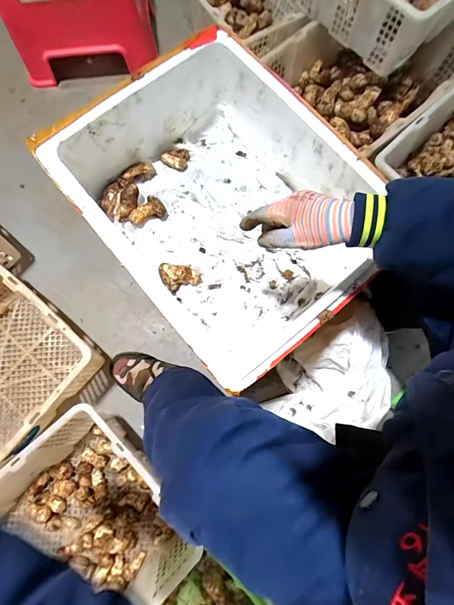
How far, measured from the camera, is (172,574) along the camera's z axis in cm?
59.6

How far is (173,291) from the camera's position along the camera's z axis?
739 millimetres

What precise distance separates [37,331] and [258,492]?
0.68 m

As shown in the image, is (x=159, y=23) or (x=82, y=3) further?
(x=159, y=23)

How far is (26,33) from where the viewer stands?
836 millimetres

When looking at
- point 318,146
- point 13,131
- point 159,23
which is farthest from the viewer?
point 159,23

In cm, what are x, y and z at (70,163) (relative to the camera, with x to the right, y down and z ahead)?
(-29.0, -25.8, 62.4)

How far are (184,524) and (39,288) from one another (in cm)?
68.9

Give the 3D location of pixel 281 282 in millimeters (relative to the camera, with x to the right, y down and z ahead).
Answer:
(117, -43, 722)

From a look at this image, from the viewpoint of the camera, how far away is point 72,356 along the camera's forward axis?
793 millimetres

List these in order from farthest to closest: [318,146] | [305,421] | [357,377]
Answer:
[305,421], [357,377], [318,146]

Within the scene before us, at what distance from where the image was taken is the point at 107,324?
822mm

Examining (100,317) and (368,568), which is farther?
(100,317)

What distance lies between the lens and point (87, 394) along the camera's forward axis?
787 millimetres

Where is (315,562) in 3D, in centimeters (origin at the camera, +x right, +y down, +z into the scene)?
(8.6, 25.2, 32.6)

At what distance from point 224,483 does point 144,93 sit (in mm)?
667

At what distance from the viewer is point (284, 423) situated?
1.469ft

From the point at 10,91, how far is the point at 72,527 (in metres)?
1.11

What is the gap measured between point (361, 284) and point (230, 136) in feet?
1.60

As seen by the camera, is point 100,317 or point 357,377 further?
point 100,317

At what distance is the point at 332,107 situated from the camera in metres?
0.84

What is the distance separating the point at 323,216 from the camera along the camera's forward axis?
1.290 feet

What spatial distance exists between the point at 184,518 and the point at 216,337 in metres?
0.38
